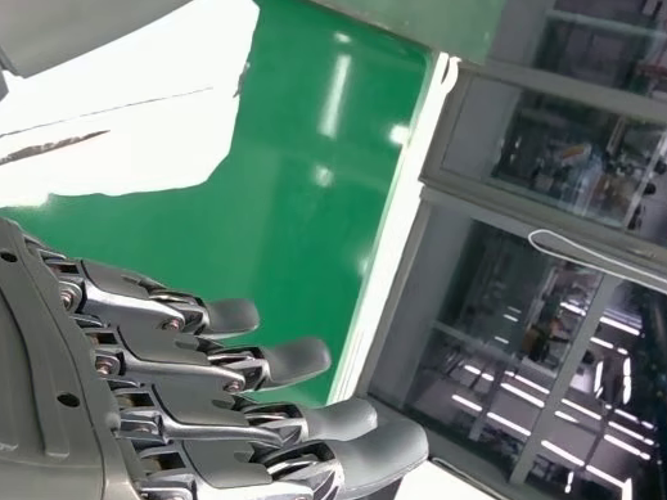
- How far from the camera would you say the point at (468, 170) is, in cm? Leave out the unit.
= 285.1
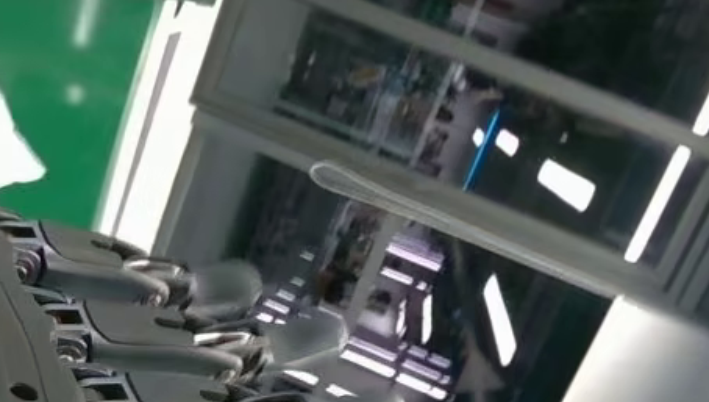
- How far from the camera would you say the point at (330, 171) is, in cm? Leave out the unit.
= 277.9
